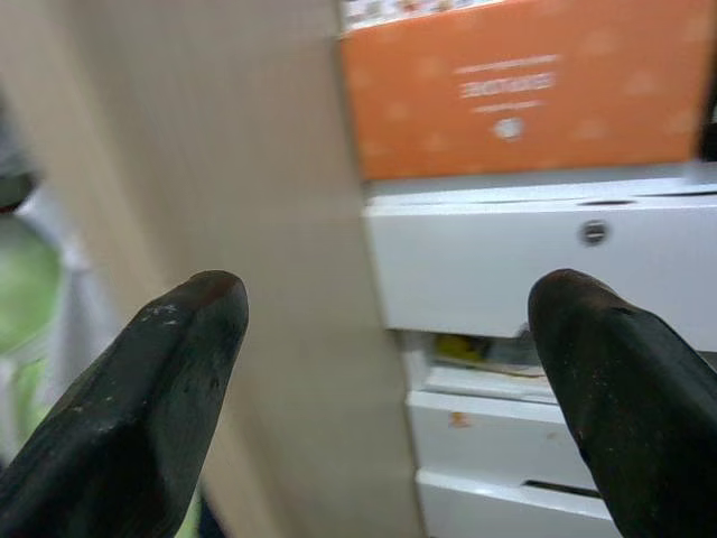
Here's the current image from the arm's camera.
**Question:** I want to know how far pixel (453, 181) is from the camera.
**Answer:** 0.419 meters

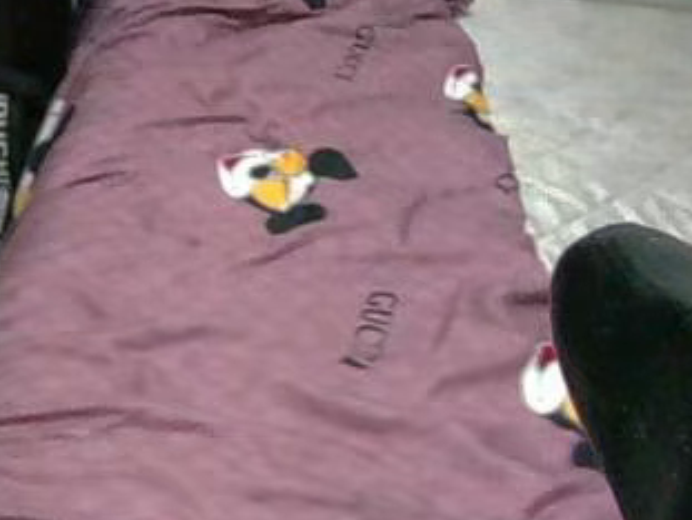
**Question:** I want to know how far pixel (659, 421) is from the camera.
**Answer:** 0.086 meters

